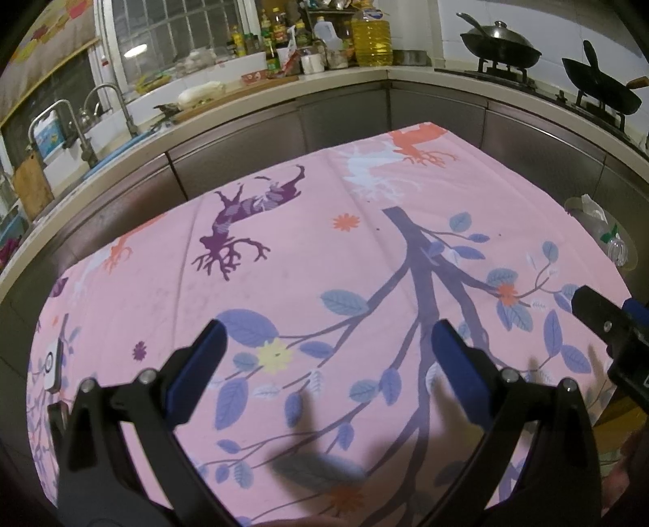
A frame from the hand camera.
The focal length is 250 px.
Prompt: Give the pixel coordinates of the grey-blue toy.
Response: This photo doesn't show any grey-blue toy.

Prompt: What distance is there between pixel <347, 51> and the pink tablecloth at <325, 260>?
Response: Approx. 104.3 cm

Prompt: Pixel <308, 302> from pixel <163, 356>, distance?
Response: Approx. 17.2 cm

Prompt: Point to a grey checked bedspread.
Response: I can't spot any grey checked bedspread.

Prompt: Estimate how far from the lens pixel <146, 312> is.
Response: Approx. 25.4 cm

